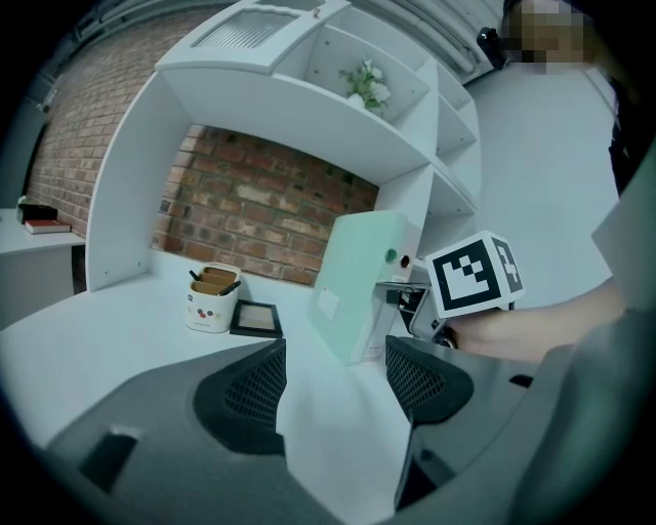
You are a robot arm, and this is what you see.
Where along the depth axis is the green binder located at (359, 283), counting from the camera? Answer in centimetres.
32 cm
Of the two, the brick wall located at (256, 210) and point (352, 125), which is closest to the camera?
point (352, 125)
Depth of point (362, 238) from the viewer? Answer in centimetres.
34 cm
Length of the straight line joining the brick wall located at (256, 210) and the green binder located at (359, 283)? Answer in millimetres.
412 mm
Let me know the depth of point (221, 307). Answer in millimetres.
252 mm
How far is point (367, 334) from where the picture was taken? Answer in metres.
0.30 m
